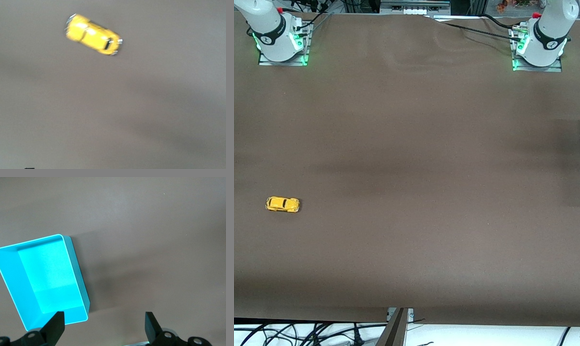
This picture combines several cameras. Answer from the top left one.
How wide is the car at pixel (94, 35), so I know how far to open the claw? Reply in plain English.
Maybe 48 mm.
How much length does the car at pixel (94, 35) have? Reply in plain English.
I'd put the car at pixel (94, 35) at 122 mm.
